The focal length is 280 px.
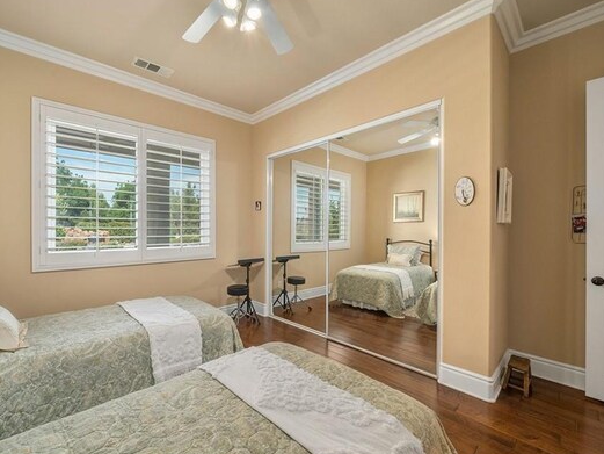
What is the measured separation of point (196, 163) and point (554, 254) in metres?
3.90

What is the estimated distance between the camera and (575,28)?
2.54 meters

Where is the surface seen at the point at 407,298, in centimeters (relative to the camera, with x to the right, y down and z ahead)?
(106, 74, 300)

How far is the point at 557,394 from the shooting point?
94.6 inches

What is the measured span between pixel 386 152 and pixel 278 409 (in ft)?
8.90

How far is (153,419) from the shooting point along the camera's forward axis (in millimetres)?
1023

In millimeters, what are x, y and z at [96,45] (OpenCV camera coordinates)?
(-1950, -1707, 2535)

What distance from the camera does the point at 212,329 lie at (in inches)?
91.2

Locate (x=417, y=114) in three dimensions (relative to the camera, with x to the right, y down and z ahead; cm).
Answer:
(103, -102, 270)

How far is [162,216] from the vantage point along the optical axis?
336cm

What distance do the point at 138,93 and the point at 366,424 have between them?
3.78 meters

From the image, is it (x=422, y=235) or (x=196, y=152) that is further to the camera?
(x=196, y=152)

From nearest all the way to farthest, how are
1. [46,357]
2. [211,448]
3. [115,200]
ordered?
[211,448] → [46,357] → [115,200]

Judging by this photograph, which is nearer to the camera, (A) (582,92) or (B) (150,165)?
(A) (582,92)

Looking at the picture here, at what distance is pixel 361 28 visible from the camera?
2.52m

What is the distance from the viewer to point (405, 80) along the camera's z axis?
2736mm

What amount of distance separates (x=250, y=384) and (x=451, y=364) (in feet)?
6.23

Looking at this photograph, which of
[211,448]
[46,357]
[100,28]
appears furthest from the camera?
[100,28]

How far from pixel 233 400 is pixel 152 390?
388mm

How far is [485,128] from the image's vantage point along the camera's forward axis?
2.29 meters

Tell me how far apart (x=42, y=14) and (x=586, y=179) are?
4.53 m

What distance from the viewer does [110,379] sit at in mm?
1776

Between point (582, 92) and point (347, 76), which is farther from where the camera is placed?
point (347, 76)
